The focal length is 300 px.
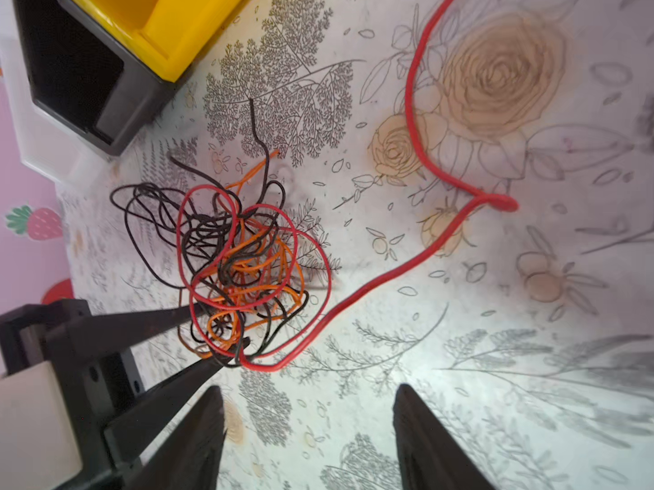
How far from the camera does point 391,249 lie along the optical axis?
146mm

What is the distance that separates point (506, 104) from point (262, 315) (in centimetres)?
17.2

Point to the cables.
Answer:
[243, 267]

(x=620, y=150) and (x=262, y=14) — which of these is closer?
(x=620, y=150)

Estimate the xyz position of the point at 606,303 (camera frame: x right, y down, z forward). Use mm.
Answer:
(89, 17, 104)

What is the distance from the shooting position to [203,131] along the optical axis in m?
0.224

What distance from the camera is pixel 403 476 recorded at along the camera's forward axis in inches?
3.53

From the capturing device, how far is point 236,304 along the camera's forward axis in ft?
0.591

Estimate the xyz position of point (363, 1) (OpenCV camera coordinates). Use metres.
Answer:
(0.016, -0.104, 0.134)

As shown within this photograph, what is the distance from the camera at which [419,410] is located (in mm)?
83

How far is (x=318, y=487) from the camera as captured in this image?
0.674 feet

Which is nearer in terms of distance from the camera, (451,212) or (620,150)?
(620,150)

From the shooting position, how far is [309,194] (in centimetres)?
17.1

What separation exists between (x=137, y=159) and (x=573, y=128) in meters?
0.350

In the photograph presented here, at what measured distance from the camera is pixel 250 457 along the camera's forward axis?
253 millimetres

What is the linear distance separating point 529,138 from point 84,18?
0.233m

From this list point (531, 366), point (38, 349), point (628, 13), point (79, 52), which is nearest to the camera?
point (628, 13)

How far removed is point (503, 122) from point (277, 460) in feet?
0.807
